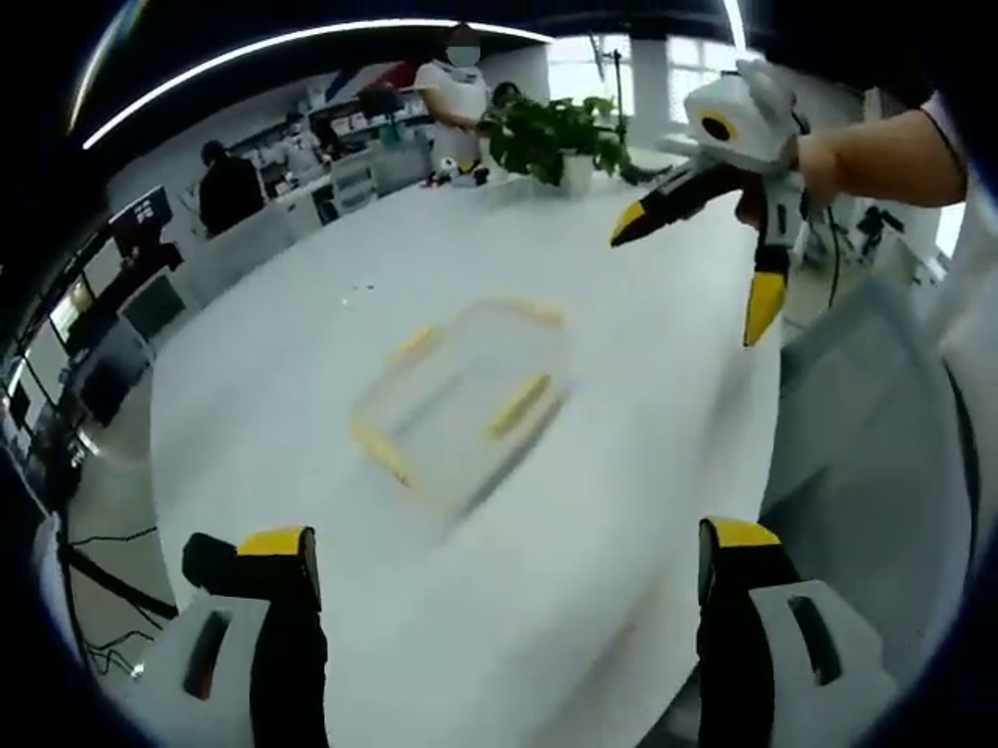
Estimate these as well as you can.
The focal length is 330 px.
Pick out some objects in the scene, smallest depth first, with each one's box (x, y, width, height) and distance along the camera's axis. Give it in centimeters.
clear plastic container: [351, 299, 217, 220]; 31.7 cm
green potted plant: [482, 95, 148, 100]; 64.5 cm

